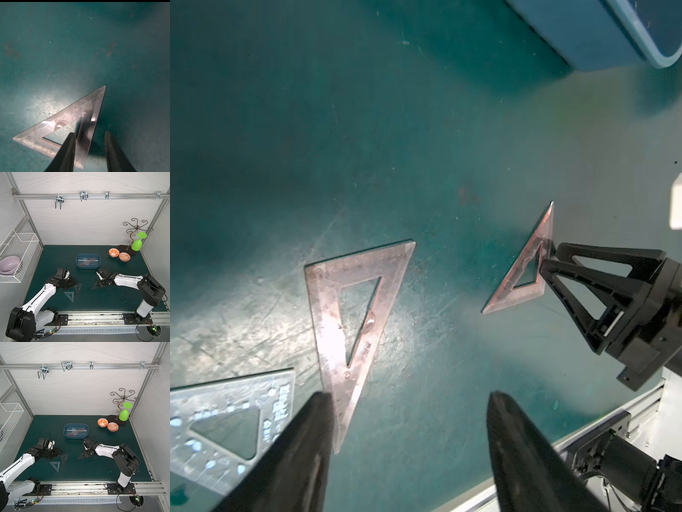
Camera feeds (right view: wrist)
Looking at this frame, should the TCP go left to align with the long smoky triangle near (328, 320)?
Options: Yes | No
Yes
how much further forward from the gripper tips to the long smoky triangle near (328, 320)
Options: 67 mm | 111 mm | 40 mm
67 mm
